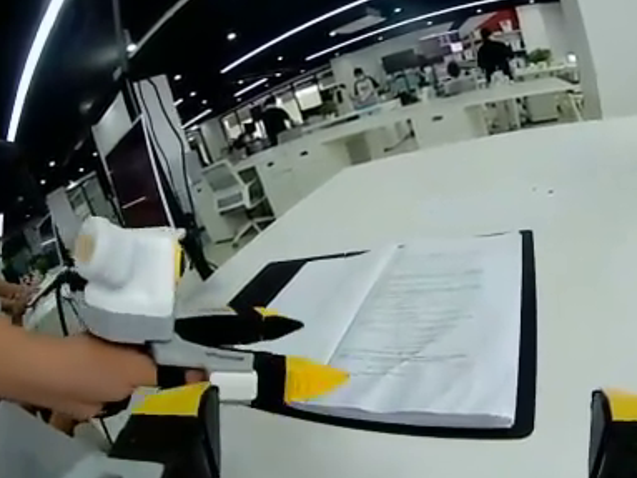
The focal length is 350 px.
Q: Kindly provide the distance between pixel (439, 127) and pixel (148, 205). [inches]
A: about 84.3 in
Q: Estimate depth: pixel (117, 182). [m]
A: about 0.801 m
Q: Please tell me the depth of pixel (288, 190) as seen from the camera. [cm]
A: about 303.4 cm
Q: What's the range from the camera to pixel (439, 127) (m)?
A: about 2.304 m
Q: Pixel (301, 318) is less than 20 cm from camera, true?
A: nope
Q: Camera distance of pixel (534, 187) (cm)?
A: about 53.9 cm
